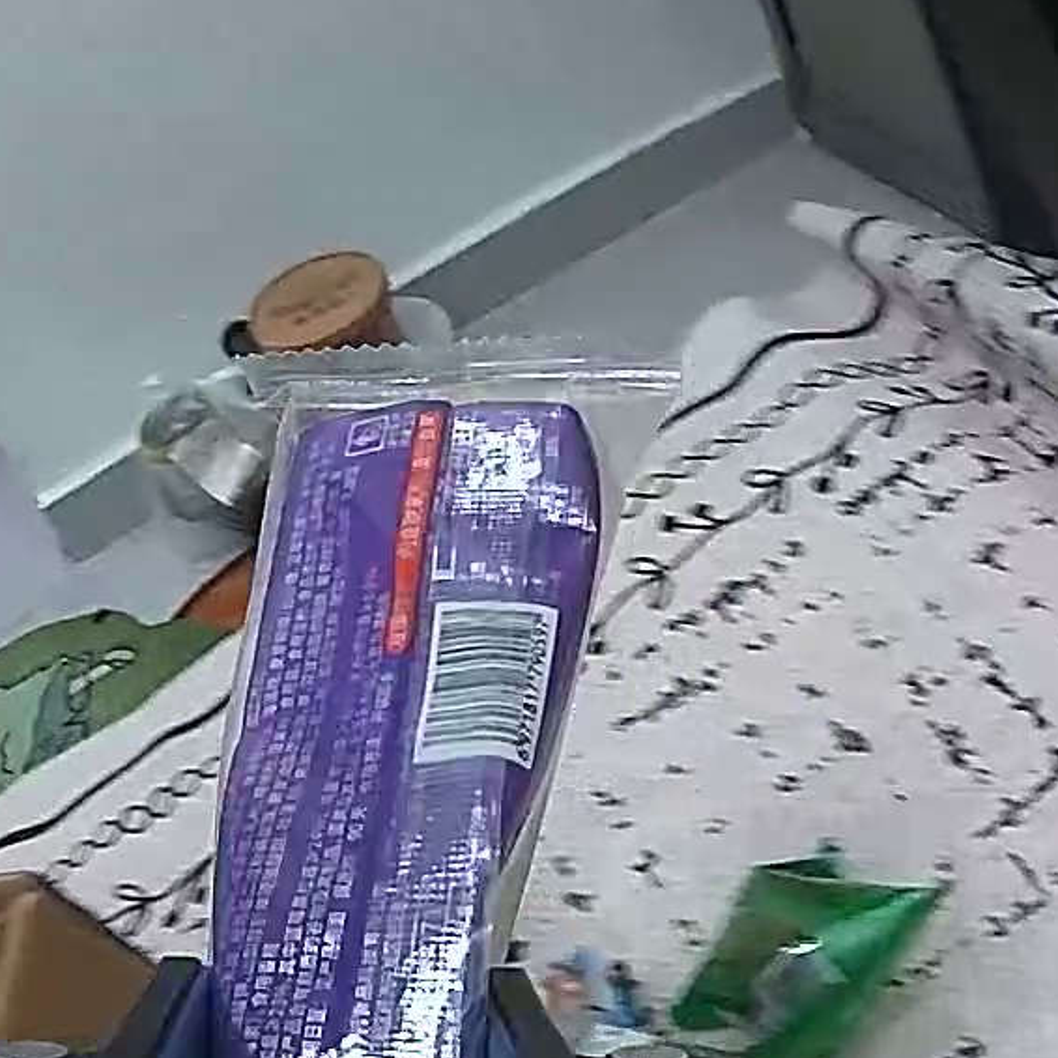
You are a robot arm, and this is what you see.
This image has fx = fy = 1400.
[request] At a constant speed, which of the barcode or the bright green packet seen at [810, 946] would the camera reach later if heading straight for it?
[reply] the bright green packet
[request] Answer false or true: the bright green packet seen at [810, 946] is to the right of the barcode.
[reply] true
[request] If y grows downward from the top of the photo, does the barcode have a bigger y than the bright green packet seen at [810, 946]?
[reply] no
[request] Which way does the bright green packet seen at [810, 946] slide in the picture if it's pulled away from the barcode, right or left?
[reply] right
[request] If a loop walks image rows from top to bottom, which of the bright green packet seen at [810, 946] or the barcode does it hit last?
[reply] the bright green packet
[request] Which of the barcode or the bright green packet seen at [810, 946] could a straight wire from the camera reach using the shorter length?
[reply] the barcode
